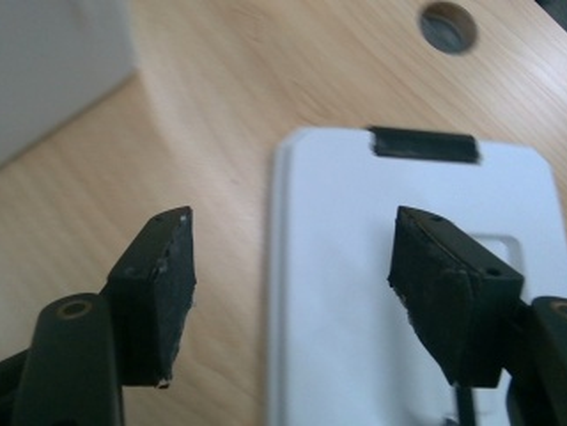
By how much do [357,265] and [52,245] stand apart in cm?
17.0

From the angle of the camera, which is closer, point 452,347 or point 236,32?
point 452,347

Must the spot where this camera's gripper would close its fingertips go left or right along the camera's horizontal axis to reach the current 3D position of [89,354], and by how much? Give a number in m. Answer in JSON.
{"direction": "left", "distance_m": 0.030}

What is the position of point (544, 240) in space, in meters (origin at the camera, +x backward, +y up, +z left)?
(-0.244, -0.017, -0.159)

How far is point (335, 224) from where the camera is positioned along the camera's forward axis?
0.216 meters

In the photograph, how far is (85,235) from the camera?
0.702 ft

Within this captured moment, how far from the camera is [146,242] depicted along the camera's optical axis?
0.266 feet

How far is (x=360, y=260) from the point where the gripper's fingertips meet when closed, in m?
0.110

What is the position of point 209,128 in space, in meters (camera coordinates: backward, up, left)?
(-0.245, 0.054, 0.047)

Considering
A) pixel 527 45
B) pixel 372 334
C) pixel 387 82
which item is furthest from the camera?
pixel 527 45

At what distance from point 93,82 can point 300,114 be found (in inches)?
5.09

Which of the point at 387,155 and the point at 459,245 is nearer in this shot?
the point at 459,245

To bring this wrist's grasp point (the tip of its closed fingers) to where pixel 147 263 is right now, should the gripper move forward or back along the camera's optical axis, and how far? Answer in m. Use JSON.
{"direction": "back", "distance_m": 0.040}

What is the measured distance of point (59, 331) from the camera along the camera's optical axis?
0.192 ft

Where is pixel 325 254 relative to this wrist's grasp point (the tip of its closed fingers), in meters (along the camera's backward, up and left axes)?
(-0.098, -0.016, -0.020)

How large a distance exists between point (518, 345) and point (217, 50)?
0.248m

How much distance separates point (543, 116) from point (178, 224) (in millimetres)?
315

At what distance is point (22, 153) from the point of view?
217 millimetres

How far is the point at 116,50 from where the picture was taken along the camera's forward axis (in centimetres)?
20.2

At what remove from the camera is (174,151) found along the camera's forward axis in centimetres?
23.6

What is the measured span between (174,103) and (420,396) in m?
0.220

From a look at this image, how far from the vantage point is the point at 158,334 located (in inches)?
2.77

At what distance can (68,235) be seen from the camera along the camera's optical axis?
212 mm

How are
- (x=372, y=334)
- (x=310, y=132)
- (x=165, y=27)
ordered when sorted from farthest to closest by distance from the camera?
1. (x=165, y=27)
2. (x=310, y=132)
3. (x=372, y=334)

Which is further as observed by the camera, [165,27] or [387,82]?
[387,82]

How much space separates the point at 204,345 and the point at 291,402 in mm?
57

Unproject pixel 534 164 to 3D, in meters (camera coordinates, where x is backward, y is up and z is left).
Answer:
(-0.256, 0.031, -0.161)
